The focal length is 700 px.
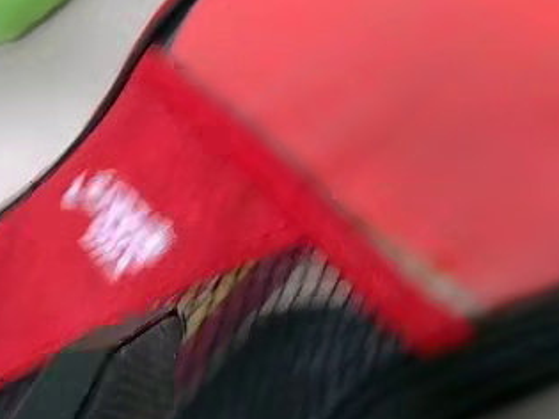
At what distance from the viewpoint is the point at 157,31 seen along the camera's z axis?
0.206 meters

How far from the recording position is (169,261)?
0.160 meters

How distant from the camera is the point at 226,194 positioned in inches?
6.39

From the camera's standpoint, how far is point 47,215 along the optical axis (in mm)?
182

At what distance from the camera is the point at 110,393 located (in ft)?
0.248

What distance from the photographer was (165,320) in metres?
0.097

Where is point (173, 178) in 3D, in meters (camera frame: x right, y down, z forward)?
(-0.025, -0.007, 0.171)

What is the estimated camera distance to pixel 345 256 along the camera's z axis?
0.142 metres

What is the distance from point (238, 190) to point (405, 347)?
0.055 metres

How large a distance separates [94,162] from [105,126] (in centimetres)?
1.2

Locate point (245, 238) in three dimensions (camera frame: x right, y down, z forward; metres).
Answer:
(-0.007, 0.007, 0.154)

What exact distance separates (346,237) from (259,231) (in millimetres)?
21

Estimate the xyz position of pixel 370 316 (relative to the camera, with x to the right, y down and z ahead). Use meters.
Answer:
(0.018, 0.021, 0.133)

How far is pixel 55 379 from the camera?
0.074m

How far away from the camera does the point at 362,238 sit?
0.465 ft
